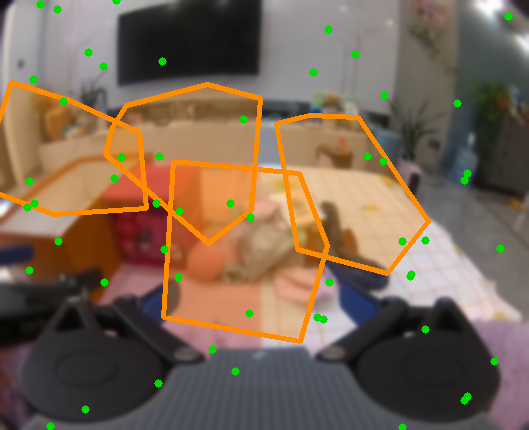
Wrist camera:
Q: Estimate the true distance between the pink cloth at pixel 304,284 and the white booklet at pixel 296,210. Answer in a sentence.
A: I'd say 144 mm.
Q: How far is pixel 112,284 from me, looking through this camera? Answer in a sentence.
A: Its depth is about 304 mm.
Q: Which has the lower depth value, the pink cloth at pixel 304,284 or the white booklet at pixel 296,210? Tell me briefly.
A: The pink cloth, it seems.
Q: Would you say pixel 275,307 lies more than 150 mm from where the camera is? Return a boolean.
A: True
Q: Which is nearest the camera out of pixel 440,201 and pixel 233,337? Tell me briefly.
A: pixel 233,337
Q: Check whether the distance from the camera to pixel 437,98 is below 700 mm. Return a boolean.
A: False
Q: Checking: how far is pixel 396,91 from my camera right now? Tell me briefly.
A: Approximately 1674 mm.
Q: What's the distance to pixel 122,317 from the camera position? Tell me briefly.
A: 78 mm.
